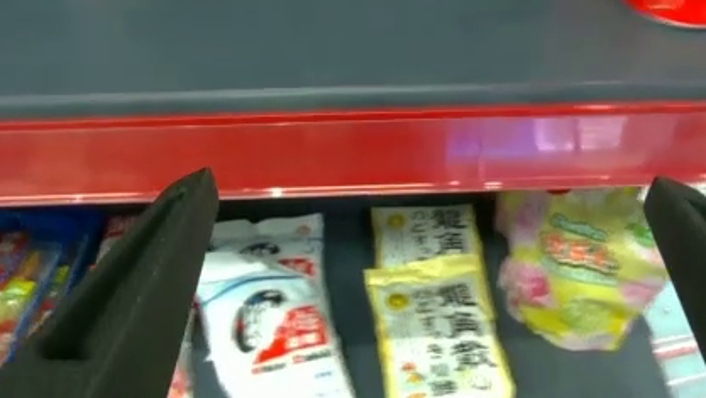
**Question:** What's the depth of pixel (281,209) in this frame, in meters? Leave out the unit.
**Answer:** 0.698

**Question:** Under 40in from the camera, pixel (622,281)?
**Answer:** yes

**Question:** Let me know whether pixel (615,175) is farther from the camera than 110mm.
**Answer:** yes

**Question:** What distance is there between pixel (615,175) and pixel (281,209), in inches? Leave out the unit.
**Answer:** 19.4

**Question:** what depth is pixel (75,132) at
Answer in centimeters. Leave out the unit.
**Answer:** 25.3

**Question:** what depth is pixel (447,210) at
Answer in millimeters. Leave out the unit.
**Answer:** 676

